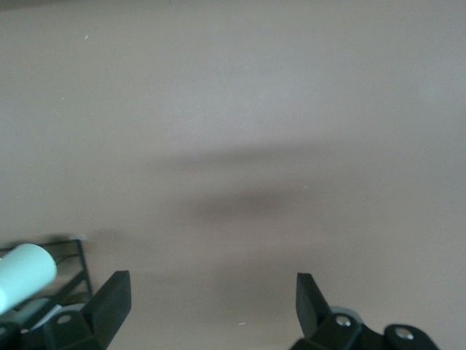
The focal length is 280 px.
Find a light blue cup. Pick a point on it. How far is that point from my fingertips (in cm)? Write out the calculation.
Where the fingertips would meet: pixel (216, 278), depth ≈ 16.4 cm
Light blue cup: pixel (28, 267), depth ≈ 40.9 cm
Forward = object depth − fingertip depth = 40.9 − 16.4 = 24.5 cm
Right of the fingertips ≈ -29.2 cm
Down from the fingertips ≈ 7.5 cm
Straight-line distance = √(forward² + right² + down²) = √(24.5² + (-29.2)² + 7.5²) = 38.8 cm
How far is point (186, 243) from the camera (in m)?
0.528
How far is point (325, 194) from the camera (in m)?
0.509
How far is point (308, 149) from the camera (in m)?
0.495
